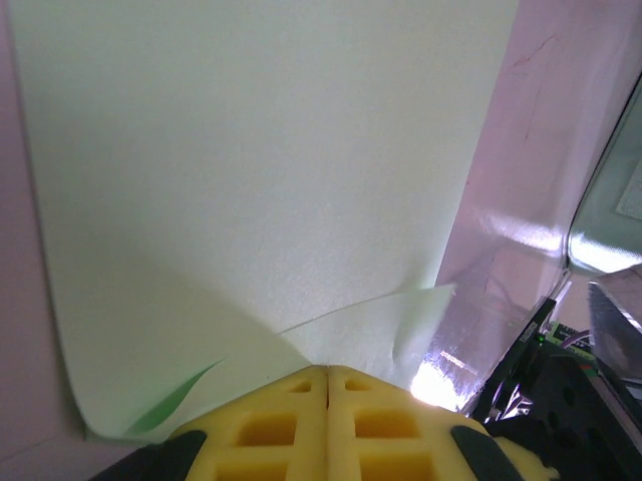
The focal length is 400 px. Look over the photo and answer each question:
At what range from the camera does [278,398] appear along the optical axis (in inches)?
2.93

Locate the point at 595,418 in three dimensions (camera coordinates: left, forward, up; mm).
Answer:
(-91, 129, -59)

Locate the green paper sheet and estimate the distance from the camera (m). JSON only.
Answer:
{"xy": [252, 150], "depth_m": 0.056}

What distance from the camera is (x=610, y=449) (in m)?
0.122

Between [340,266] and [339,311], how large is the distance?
0.042 ft

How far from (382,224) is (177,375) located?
0.054 metres

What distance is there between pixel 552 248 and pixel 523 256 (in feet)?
0.353

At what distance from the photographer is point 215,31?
46mm

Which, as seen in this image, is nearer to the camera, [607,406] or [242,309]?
[242,309]

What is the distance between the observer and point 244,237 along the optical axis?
0.199 feet

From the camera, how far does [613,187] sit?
13.27 inches

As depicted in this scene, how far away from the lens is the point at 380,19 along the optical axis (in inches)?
2.59

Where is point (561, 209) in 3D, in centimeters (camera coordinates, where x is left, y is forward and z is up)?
(-17.4, 28.4, 2.2)

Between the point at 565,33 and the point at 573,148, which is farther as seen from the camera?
the point at 573,148

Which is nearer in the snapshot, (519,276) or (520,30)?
(520,30)

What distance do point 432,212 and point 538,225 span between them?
163 mm

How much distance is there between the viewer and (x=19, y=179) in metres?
0.037

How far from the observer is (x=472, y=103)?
0.346 ft
